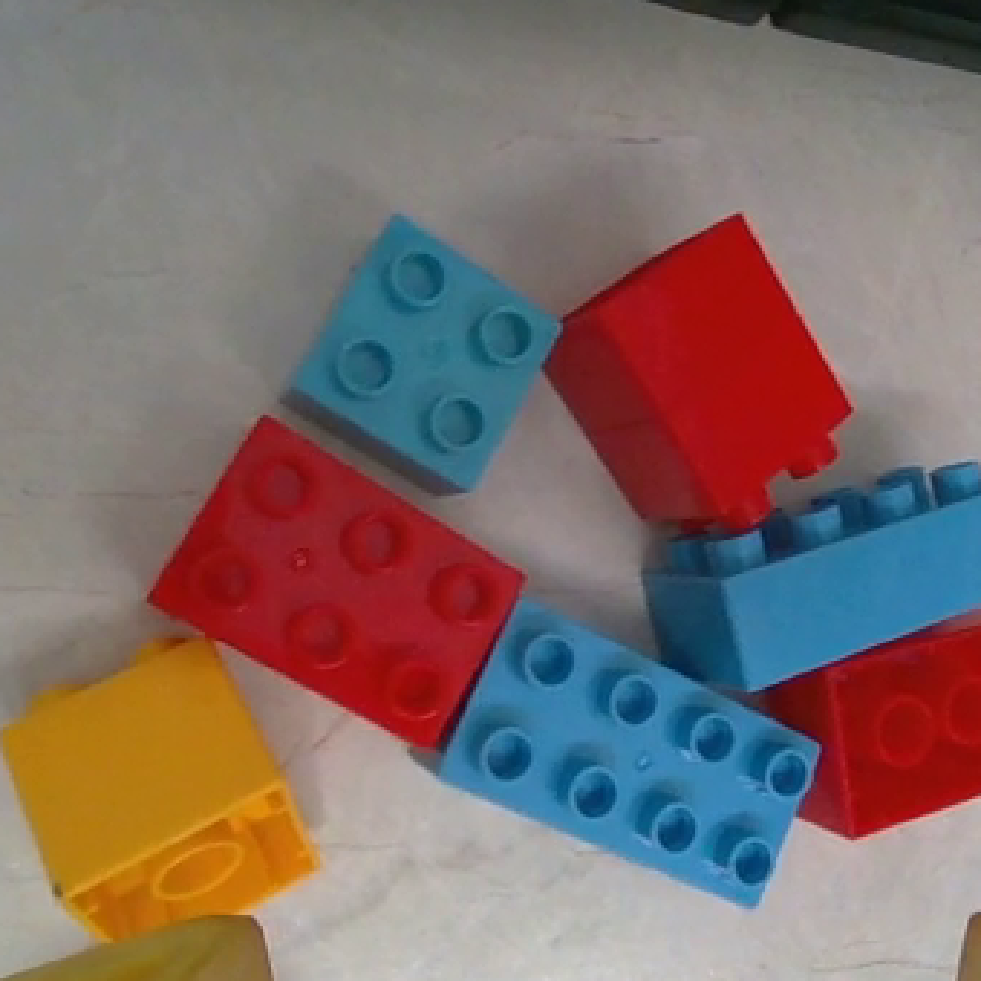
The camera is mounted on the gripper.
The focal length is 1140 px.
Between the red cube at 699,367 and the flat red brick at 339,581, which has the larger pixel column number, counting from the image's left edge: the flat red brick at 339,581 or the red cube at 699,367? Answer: the red cube
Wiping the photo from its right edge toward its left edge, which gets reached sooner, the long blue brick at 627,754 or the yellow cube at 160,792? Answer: the long blue brick
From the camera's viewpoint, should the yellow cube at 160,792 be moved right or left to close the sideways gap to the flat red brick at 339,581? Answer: right
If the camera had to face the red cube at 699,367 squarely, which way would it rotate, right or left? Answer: right
